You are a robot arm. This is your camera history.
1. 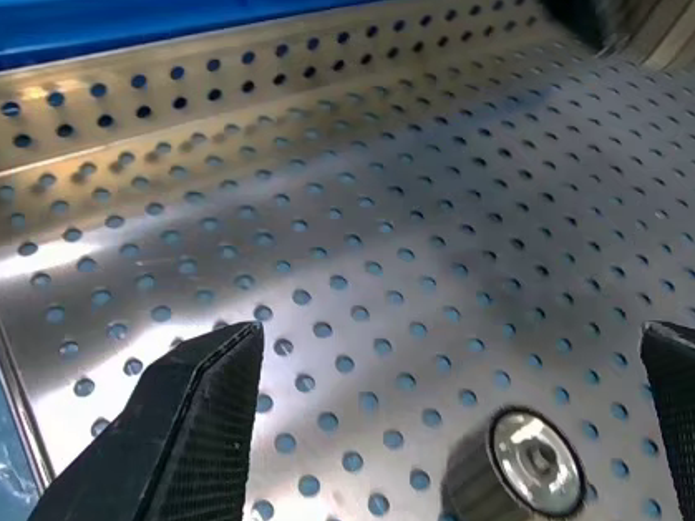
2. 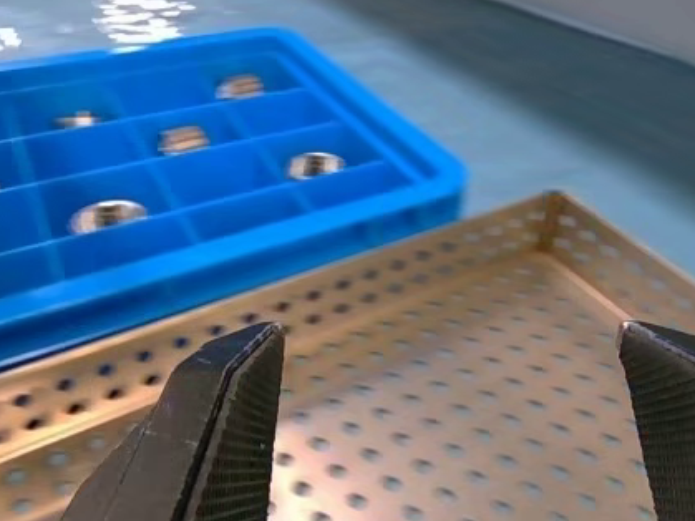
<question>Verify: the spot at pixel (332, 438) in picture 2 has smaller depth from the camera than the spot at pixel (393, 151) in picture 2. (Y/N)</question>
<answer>Y</answer>
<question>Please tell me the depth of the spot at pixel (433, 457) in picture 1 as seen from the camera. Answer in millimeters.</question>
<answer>198 millimetres</answer>
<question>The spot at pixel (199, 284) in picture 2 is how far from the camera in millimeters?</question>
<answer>255 millimetres</answer>
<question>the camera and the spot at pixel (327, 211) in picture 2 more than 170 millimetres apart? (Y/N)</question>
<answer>Y</answer>
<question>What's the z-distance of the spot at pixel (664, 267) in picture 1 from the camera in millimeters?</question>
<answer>264 millimetres</answer>
